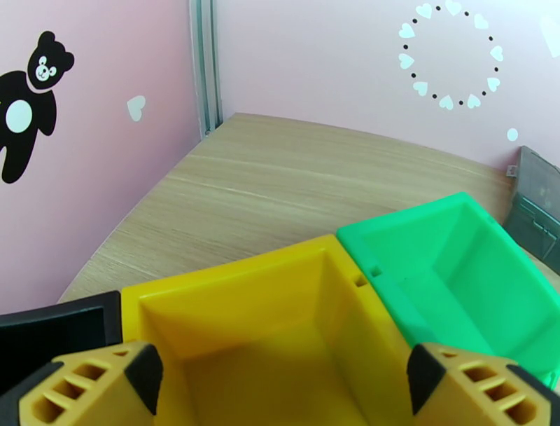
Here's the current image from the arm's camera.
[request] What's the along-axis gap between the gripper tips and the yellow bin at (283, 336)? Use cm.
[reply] Still 7.6 centimetres.
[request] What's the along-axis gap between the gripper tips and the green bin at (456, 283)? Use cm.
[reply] Still 10.2 centimetres.
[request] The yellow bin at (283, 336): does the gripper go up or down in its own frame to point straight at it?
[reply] It's down in the gripper's frame.
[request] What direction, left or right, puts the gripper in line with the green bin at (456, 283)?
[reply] right
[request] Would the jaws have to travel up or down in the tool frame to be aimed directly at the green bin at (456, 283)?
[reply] The gripper should go down.
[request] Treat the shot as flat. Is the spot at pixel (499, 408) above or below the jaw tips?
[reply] The spot at pixel (499, 408) appears below the jaw tips in the shot.
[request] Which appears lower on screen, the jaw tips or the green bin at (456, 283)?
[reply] In the frame, the jaw tips appear lower than the green bin at (456, 283).
